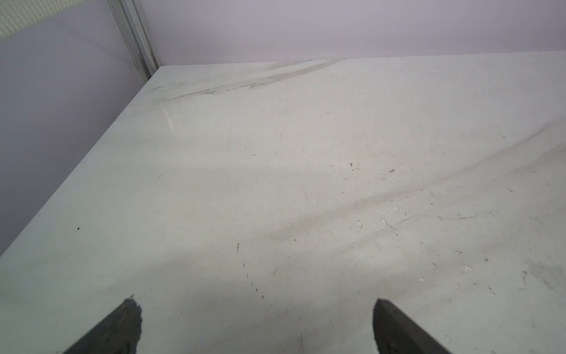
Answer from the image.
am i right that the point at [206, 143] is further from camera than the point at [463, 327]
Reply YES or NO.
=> YES.
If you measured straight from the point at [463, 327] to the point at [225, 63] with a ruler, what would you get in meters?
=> 0.448
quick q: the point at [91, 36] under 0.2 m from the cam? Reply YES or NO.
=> NO.
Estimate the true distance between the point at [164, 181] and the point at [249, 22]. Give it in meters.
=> 0.294
